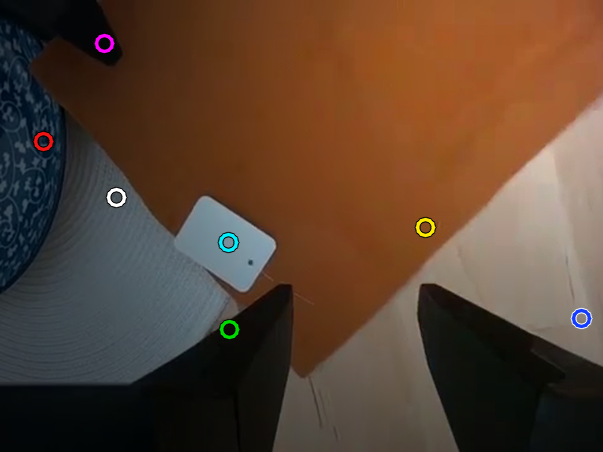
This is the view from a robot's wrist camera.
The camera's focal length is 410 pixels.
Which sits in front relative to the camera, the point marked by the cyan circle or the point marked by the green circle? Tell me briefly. Looks like the point marked by the green circle.
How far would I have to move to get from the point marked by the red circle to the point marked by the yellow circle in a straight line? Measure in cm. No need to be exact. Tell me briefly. Just about 25 cm.
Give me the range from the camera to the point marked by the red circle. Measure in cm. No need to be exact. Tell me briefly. Around 27 cm.
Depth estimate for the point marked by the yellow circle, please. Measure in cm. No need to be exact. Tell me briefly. About 20 cm from the camera.
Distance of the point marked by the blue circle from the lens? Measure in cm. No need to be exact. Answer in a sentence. It's roughly 18 cm from the lens.
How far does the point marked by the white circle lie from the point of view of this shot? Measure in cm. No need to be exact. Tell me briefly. Looks like 26 cm.
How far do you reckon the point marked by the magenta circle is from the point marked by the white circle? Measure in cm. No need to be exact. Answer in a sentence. I'd say 9 cm.
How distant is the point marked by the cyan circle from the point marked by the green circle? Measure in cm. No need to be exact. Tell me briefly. About 15 cm.
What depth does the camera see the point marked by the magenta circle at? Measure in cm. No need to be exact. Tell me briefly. Estimated at 21 cm.
